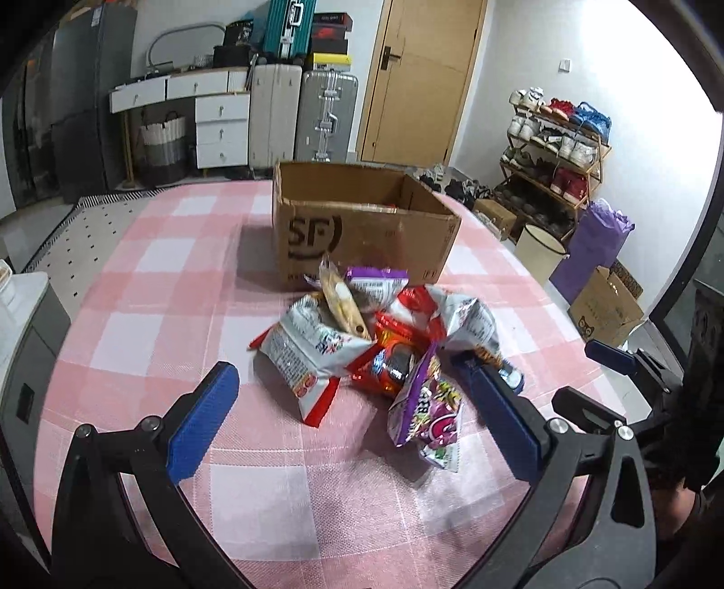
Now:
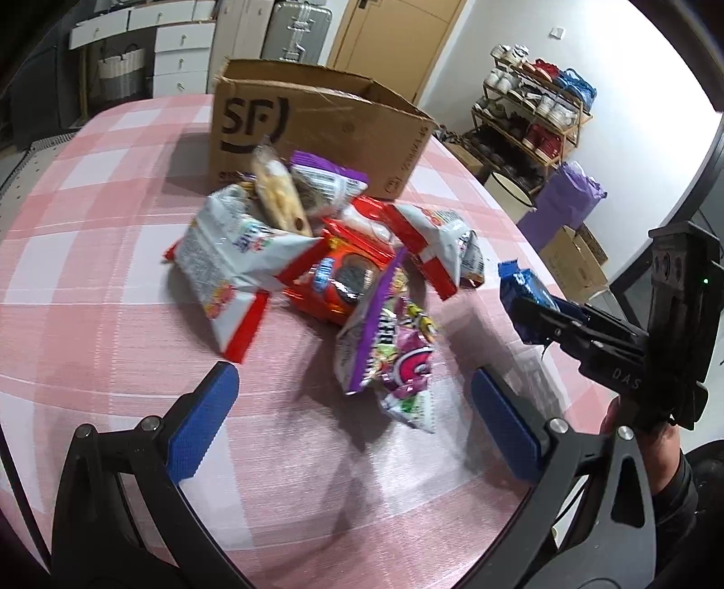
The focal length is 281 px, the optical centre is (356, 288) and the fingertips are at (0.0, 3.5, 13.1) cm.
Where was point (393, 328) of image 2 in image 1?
[428, 402]
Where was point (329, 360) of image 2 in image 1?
[383, 424]
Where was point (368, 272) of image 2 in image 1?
[411, 357]
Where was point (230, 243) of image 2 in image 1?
[312, 347]
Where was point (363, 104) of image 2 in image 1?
[400, 215]
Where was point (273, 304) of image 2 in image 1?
[341, 384]
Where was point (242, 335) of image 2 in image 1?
[319, 407]
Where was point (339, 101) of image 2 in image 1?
[381, 215]
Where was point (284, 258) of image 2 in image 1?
[351, 356]
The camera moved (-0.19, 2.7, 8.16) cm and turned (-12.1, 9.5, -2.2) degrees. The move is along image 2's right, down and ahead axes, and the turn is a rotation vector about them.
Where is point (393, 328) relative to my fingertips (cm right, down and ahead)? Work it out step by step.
Same point in image 1: (428, 402)
Lens distortion: too large to triangulate
Estimated depth ≈ 17.7 cm
Right of the camera = (x - centre x) * depth / focal length = (393 - 356) * 17.7 / 281 = 2.3 cm
Down from the camera = (y - centre y) * depth / focal length = (328 - 288) * 17.7 / 281 = 2.5 cm
Offset = (right, down, depth) - fingertips = (2.3, 2.5, 17.7) - (0.0, 3.5, 13.1) = (2.3, -1.0, 4.6) cm
Between the fingers? no
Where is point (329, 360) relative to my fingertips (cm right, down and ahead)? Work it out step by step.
Same point in image 1: (383, 424)
Lens distortion: small
With the camera's turn undone = (383, 424) rotated by (12.1, -9.5, 2.2) degrees = (332, 356)
Parallax in y = 356 - 360 = -4 px, too small to triangulate
Estimated depth ≈ 22.0 cm
Right of the camera = (x - centre x) * depth / focal length = (329 - 356) * 22.0 / 281 = -2.1 cm
Down from the camera = (y - centre y) * depth / focal length = (360 - 288) * 22.0 / 281 = 5.6 cm
Offset = (right, down, depth) - fingertips = (-2.1, 5.6, 22.0) - (0.0, 3.5, 13.1) = (-2.1, 2.1, 8.9) cm
Between the fingers? no
